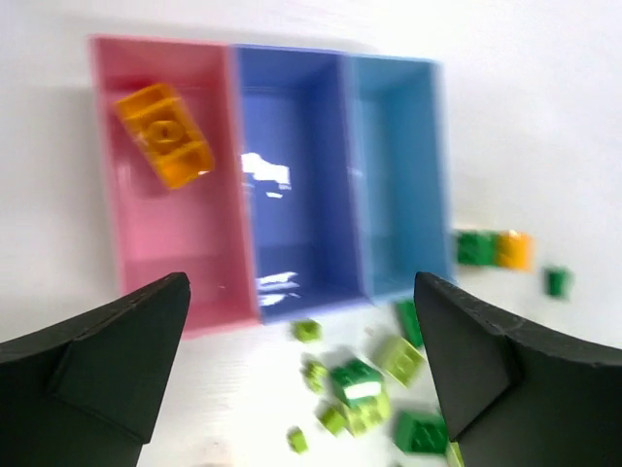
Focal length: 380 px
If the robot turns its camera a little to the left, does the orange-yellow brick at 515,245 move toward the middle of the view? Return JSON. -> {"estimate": "no"}
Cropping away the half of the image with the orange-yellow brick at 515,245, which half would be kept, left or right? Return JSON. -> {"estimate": "left"}
